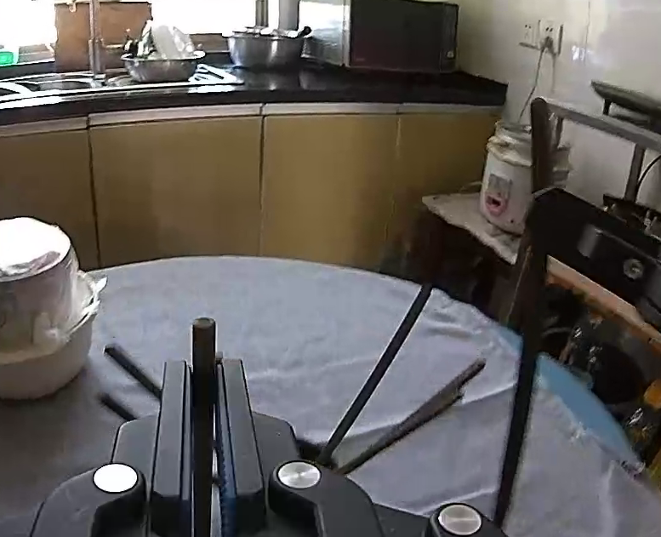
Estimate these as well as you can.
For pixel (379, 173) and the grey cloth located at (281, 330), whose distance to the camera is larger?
Pixel (379, 173)
